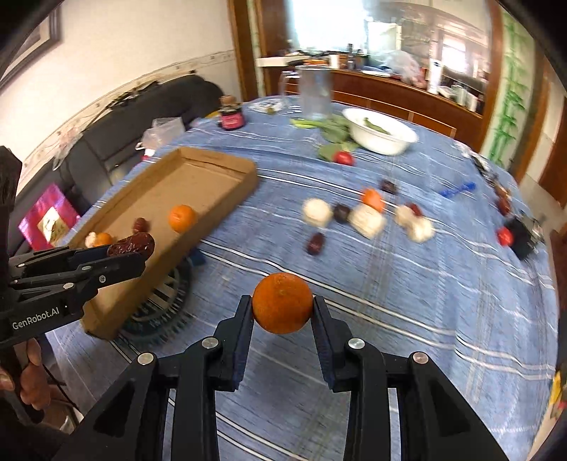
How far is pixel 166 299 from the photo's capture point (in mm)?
210

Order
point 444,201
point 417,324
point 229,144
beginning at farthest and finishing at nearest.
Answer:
point 229,144
point 444,201
point 417,324

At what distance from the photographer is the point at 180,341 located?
0.590 feet

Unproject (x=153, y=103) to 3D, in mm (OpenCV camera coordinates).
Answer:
(-717, -801, 885)

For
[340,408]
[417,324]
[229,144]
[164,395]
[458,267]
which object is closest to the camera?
[164,395]

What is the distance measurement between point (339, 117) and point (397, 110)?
1.730 feet

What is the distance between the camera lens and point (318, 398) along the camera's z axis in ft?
0.47

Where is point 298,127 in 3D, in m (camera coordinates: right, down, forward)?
(0.043, -0.270, 0.447)

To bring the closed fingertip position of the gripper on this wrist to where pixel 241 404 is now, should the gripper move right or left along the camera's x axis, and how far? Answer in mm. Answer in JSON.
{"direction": "left", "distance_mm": 33}

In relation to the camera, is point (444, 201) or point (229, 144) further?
point (229, 144)

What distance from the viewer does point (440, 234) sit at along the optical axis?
23.6 centimetres

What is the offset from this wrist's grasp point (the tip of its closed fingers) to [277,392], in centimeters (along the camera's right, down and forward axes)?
(-0.3, 8.5, 2.1)

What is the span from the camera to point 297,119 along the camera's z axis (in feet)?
1.50

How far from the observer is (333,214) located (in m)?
0.25

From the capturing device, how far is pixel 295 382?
0.510ft

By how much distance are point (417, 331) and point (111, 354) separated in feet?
1.07

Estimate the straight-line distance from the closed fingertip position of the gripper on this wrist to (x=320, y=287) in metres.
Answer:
0.09

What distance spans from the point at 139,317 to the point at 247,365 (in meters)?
0.13

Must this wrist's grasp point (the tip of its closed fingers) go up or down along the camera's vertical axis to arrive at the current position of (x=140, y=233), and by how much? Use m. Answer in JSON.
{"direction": "up", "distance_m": 0.045}

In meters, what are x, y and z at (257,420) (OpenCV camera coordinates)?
(-0.018, 0.143, 0.135)

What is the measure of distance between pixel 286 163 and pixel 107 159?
1068 mm

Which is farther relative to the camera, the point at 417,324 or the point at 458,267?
the point at 458,267

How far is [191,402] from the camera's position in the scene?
47 millimetres

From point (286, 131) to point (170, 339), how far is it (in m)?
0.45

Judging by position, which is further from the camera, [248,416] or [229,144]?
[229,144]

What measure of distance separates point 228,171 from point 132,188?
18.4 cm

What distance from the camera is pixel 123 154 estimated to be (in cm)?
86.2
